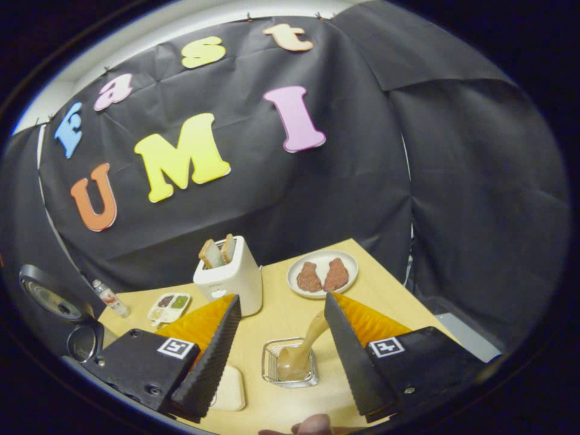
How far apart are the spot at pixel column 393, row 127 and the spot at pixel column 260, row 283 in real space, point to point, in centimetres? 90.6cm
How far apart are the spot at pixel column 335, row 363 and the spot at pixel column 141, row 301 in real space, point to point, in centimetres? 72.4cm
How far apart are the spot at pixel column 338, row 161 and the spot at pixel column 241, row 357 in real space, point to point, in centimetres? 79.4cm
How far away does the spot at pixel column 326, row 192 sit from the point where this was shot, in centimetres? 76.9cm
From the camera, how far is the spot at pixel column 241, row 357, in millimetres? 294mm
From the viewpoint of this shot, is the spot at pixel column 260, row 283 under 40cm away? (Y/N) N
